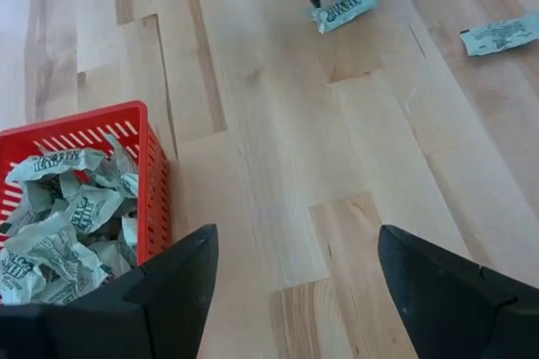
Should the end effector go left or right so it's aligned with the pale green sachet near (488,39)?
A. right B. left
A
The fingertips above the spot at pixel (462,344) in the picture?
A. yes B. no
A
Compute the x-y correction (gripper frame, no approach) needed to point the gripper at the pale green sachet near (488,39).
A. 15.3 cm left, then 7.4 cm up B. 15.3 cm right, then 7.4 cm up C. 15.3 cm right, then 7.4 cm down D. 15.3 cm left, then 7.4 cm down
B
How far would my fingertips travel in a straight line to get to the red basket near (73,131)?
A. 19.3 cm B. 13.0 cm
A
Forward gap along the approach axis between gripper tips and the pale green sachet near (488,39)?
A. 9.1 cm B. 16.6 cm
B
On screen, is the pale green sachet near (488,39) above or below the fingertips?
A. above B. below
A
